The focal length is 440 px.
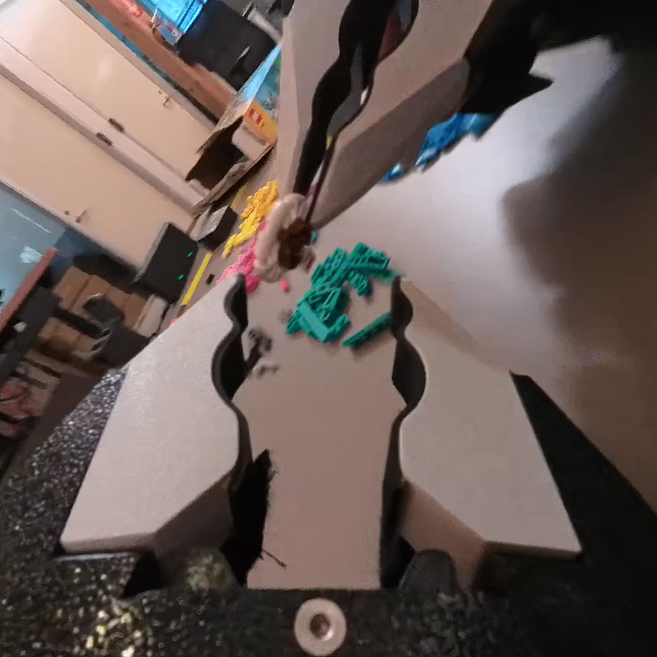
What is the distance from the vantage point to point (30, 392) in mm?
3310

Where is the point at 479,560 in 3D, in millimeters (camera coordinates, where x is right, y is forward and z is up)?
(21, 64, -34)

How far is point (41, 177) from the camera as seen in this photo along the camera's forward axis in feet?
12.392

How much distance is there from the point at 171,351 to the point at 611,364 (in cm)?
13.4

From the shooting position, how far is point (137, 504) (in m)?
0.066

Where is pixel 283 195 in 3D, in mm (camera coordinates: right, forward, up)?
(-15, 136, 41)

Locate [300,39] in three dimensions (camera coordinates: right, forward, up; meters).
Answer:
(-0.010, 0.137, 0.091)

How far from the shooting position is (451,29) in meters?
0.126

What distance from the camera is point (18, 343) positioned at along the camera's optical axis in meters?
1.481

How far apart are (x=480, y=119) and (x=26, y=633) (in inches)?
11.69

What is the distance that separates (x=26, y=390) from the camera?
3.010 metres

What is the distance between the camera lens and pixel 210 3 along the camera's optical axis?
7.908 ft

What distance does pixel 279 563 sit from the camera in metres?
0.199

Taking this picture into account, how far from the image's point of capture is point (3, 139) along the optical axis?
363.4 centimetres
